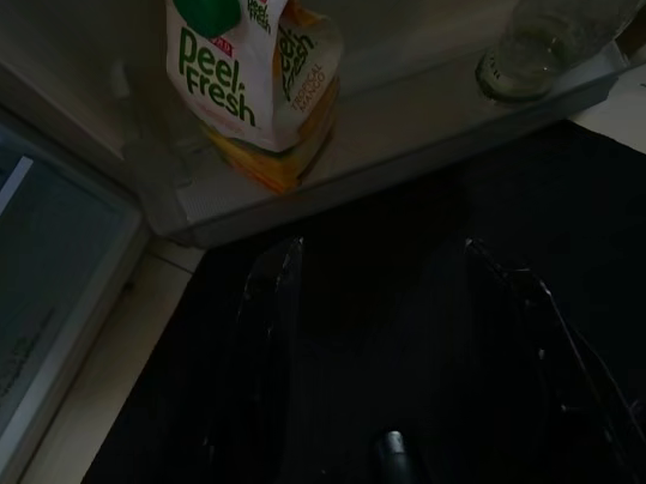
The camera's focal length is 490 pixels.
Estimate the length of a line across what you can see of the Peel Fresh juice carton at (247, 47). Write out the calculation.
Real size ~ 8.5 cm
Opposite edges: (166, 57), (339, 36)
Size in the image = sqrt((339 - 166)**2 + (57 - 36)**2) = 174 px
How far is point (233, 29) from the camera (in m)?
0.194
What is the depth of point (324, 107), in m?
0.275
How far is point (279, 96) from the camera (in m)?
0.222
